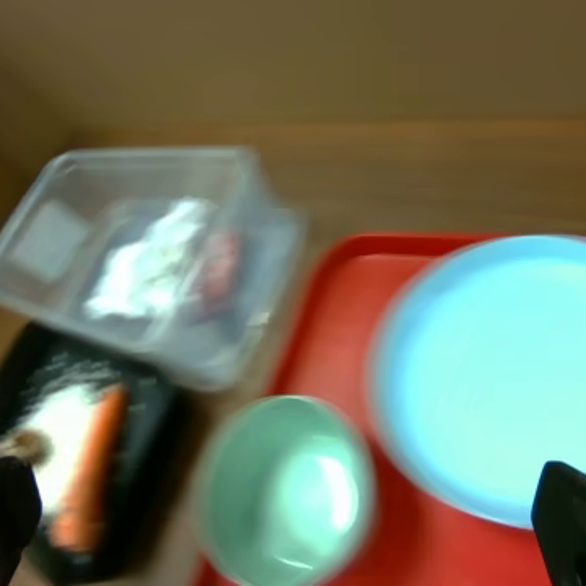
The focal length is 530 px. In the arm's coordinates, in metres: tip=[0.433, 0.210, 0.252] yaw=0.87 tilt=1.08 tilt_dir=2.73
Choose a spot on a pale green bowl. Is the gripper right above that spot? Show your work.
Pale green bowl: at (284, 489)
Going straight down, the gripper lands at: (503, 584)
Offset right in the image ≈ -0.136 m
Offset up in the image ≈ 0.064 m
Image right, in the arm's axes = (cos(yaw), sin(yaw)) = (cos(0.87), sin(0.87)) = (0.645, 0.764)
Image up, in the arm's axes = (-sin(yaw), cos(yaw)) = (-0.764, 0.645)
Move = offset right · image right + offset up · image up = -0.136 · (0.645, 0.764) + 0.064 · (-0.764, 0.645) = (-0.137, -0.063) m
Target = tip + move = (0.433, 0.210) + (-0.137, -0.063) = (0.296, 0.147) m
Distance to move = √((-0.137)² + (-0.063)²) = 0.151 m
Lined up (within 0.02 m)? 0.151 ≥ 0.02, so no
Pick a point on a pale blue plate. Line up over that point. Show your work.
Pale blue plate: at (552, 358)
Going straight down, the gripper lands at: (503, 584)
Offset right in the image ≈ 0.054 m
Offset up in the image ≈ 0.122 m
Image right, in the arm's axes = (cos(yaw), sin(yaw)) = (cos(0.87), sin(0.87)) = (0.645, 0.764)
Image up, in the arm's axes = (-sin(yaw), cos(yaw)) = (-0.764, 0.645)
Move = offset right · image right + offset up · image up = 0.054 · (0.645, 0.764) + 0.122 · (-0.764, 0.645) = (-0.058, 0.120) m
Target = tip + move = (0.433, 0.210) + (-0.058, 0.120) = (0.375, 0.330) m
Distance to move = √((-0.058)² + 0.120²) = 0.133 m
Already lined up (within 0.02 m)? 0.133 ≥ 0.02, so no
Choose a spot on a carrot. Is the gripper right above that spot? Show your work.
Carrot: at (78, 523)
Going straight down, the gripper lands at: (503, 584)
Offset right in the image ≈ -0.306 m
Offset up in the image ≈ 0.049 m
Image right, in the arm's axes = (cos(yaw), sin(yaw)) = (cos(0.87), sin(0.87)) = (0.645, 0.764)
Image up, in the arm's axes = (-sin(yaw), cos(yaw)) = (-0.764, 0.645)
Move = offset right · image right + offset up · image up = -0.306 · (0.645, 0.764) + 0.049 · (-0.764, 0.645) = (-0.235, -0.202) m
Target = tip + move = (0.433, 0.210) + (-0.235, -0.202) = (0.198, 0.008) m
Distance to move = √((-0.235)² + (-0.202)²) = 0.310 m
Lined up (within 0.02 m)? 0.310 ≥ 0.02, so no
